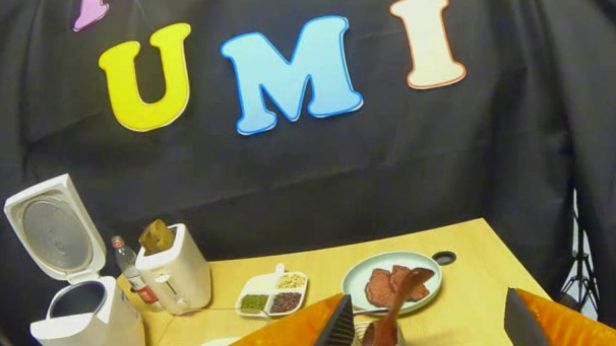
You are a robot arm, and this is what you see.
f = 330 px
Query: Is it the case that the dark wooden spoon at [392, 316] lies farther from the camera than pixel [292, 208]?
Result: no
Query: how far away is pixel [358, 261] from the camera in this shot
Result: 71.0 cm
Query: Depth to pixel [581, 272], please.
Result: 68.1 cm
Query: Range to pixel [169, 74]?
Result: 82.2 cm
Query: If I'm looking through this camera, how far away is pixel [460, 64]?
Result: 74.9 cm
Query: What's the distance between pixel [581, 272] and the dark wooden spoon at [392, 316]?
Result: 76.9 cm
